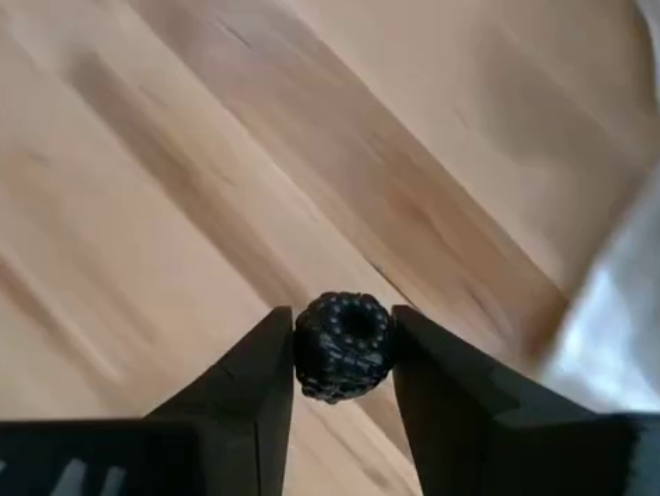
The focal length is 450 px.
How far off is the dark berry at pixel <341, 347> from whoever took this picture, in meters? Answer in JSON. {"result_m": 0.092}
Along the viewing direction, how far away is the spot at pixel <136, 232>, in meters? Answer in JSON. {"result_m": 0.190}
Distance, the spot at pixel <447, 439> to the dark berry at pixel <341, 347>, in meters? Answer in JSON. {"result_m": 0.027}
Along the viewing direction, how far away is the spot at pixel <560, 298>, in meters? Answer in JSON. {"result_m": 0.162}
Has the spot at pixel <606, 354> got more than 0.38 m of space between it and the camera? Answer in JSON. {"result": false}
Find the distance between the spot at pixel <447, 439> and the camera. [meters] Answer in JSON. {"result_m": 0.072}
